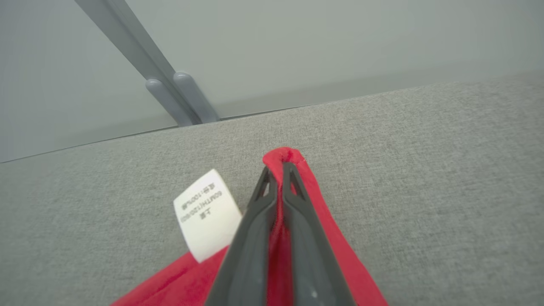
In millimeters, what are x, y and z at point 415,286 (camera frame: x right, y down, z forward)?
(69, 65, 98)

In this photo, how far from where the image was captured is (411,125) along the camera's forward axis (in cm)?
15.0

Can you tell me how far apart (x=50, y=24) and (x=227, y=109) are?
0.350 m

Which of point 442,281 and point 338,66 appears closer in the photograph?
point 442,281

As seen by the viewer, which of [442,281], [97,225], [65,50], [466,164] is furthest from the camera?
[65,50]

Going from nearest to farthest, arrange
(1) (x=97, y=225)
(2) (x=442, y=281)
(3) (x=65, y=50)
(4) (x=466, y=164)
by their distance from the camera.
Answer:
(2) (x=442, y=281), (4) (x=466, y=164), (1) (x=97, y=225), (3) (x=65, y=50)

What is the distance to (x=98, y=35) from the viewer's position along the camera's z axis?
0.358m

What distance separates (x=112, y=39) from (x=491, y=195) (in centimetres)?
53.4

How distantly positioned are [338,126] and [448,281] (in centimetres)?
11.0

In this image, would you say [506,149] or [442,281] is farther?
[506,149]

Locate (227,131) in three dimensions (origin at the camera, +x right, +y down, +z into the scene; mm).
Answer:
(-40, -19, 187)

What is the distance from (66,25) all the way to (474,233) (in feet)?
1.893

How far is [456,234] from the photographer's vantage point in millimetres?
106

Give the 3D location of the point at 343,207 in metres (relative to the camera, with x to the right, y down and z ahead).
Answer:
(0.042, 0.033, 0.124)

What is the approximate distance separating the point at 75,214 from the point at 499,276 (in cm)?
27.3

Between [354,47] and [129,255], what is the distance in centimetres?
45.2

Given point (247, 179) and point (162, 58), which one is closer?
point (247, 179)

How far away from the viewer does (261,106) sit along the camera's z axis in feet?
1.736

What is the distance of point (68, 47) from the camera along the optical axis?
37.2 centimetres

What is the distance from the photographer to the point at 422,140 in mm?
140

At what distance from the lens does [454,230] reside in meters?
0.107

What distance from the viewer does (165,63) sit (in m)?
0.415

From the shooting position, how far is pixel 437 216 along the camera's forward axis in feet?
0.370
